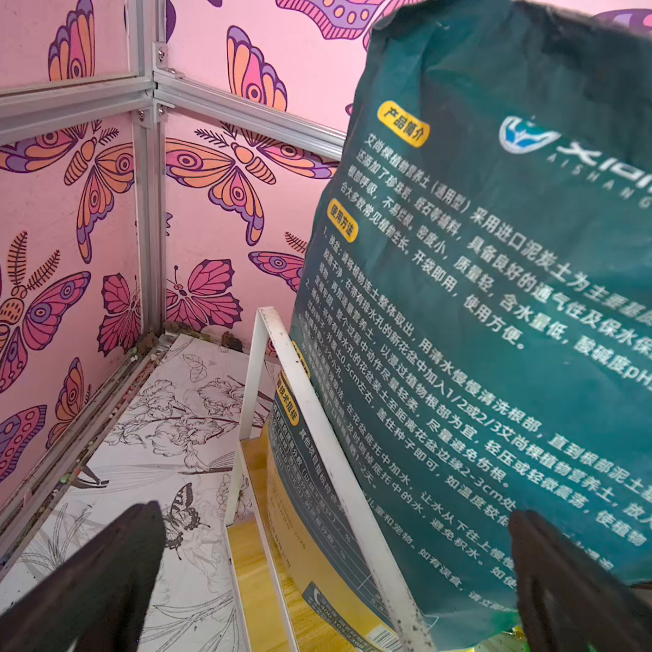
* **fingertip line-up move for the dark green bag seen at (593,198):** 3.1 inches to the right, then 2.7 inches up.
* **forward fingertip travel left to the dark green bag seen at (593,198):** 2.1 inches.
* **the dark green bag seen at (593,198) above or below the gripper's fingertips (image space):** Above.
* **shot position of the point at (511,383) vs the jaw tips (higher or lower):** Higher.
